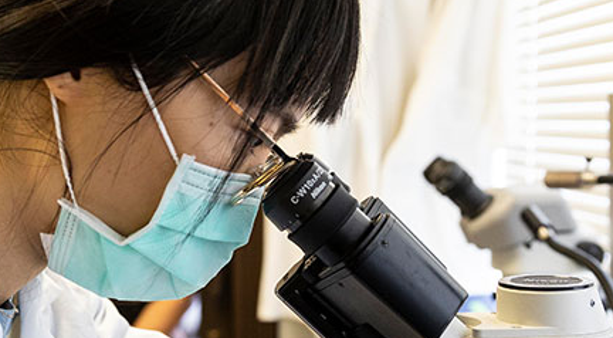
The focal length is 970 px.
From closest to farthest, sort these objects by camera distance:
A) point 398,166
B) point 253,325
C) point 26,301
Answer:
point 26,301, point 398,166, point 253,325

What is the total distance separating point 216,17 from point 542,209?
81cm

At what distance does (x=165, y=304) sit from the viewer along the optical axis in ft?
9.73

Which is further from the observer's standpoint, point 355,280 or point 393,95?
point 393,95

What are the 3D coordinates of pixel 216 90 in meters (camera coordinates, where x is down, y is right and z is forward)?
(-0.07, -0.08, 0.89)

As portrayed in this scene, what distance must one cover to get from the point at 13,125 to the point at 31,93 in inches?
1.4

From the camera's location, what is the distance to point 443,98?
7.29 ft

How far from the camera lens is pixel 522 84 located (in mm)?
2351

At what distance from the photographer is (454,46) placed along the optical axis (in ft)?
7.30

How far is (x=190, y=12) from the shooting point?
83 cm

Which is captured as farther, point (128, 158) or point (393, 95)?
point (393, 95)

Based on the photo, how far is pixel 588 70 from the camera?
1.95 meters

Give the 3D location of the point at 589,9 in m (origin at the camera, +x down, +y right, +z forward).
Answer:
(-0.32, 0.57, 1.93)

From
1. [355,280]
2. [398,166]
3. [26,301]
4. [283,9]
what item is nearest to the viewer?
[355,280]

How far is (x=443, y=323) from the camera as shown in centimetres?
73

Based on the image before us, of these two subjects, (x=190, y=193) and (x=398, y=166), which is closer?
(x=190, y=193)

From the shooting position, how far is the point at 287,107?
918 mm

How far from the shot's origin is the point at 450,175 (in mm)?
1487

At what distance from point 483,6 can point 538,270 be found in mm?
981

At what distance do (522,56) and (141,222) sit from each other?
1606 mm

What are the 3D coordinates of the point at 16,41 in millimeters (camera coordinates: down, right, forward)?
(-108, -247, 840)

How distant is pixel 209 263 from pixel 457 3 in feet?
4.65

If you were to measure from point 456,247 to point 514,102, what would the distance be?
418 millimetres
